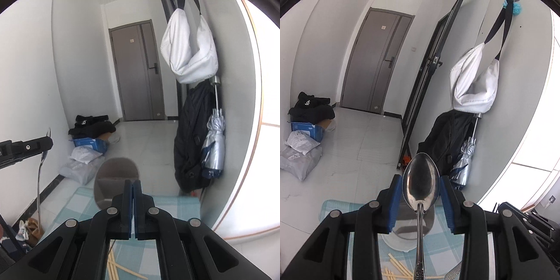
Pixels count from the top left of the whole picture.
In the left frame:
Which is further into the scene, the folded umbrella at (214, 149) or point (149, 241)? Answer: folded umbrella at (214, 149)
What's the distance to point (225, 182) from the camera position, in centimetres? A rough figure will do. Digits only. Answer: 35
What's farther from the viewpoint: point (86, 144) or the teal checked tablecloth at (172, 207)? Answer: point (86, 144)
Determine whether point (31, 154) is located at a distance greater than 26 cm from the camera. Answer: No
